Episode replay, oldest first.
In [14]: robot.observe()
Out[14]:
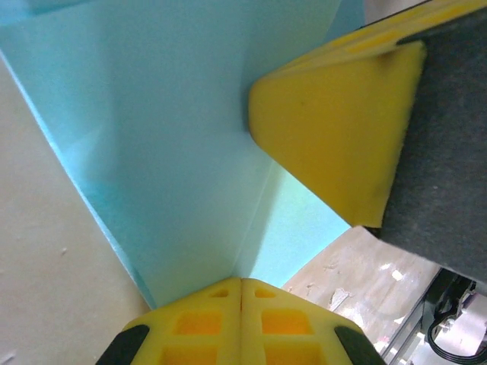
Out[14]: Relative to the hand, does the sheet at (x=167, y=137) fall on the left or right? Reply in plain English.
Should be left.
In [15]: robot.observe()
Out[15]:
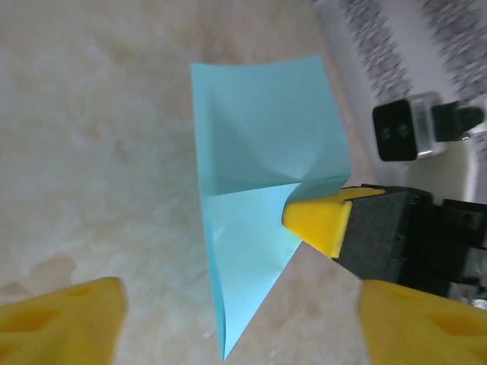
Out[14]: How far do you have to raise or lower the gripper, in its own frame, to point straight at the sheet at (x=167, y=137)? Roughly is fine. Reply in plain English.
The sheet at (x=167, y=137) is 53 millimetres up.
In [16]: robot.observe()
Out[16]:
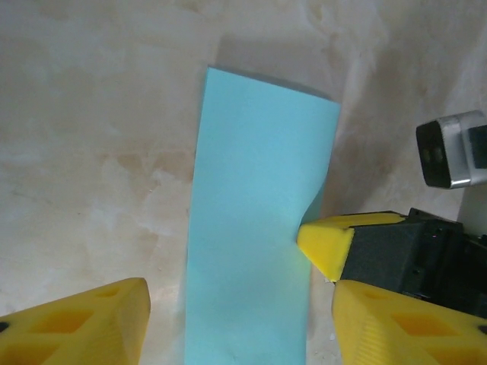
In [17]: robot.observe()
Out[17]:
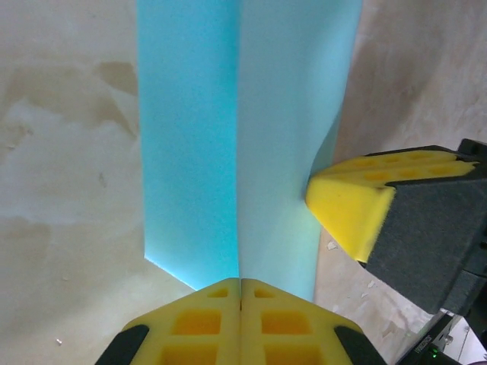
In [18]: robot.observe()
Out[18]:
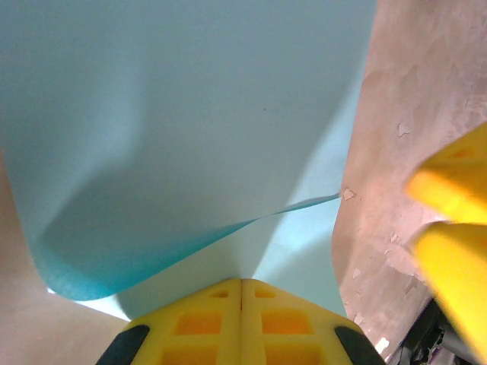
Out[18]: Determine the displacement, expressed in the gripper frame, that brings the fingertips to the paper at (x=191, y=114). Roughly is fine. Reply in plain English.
Looks like 11 millimetres to the left, 57 millimetres up and 1 millimetre back.
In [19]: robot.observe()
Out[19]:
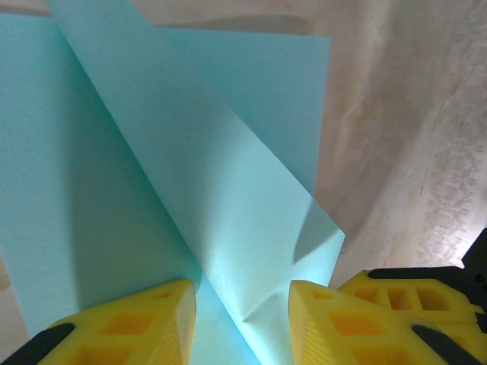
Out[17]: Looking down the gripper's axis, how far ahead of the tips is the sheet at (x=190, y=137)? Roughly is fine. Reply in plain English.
Looks like 24 millimetres.
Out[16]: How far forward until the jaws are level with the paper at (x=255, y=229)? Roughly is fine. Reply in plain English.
Approximately 78 millimetres.
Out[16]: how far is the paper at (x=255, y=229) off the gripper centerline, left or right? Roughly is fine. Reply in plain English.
Roughly 8 millimetres to the right for the paper at (x=255, y=229).
